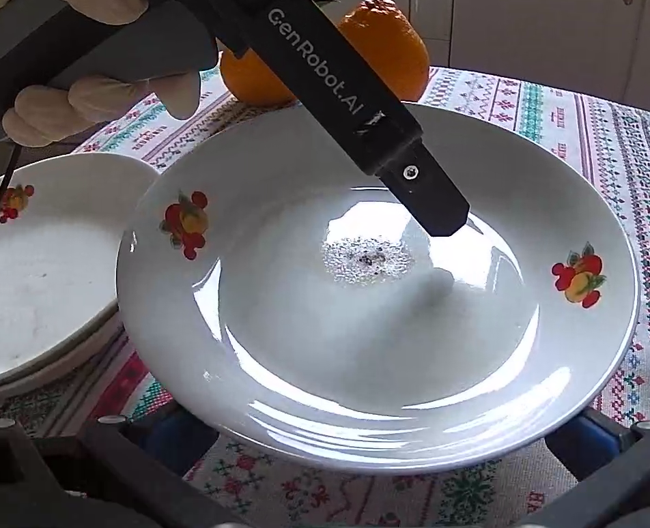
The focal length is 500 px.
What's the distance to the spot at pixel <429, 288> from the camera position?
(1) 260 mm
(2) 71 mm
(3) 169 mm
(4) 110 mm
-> (3)
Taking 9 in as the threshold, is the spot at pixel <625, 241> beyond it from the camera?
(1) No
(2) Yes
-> (1)
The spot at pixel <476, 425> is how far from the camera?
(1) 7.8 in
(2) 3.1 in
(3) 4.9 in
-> (3)
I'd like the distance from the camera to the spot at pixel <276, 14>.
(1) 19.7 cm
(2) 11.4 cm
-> (2)
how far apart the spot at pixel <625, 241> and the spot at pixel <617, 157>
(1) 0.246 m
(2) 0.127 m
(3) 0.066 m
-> (1)
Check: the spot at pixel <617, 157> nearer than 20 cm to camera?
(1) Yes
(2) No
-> (2)
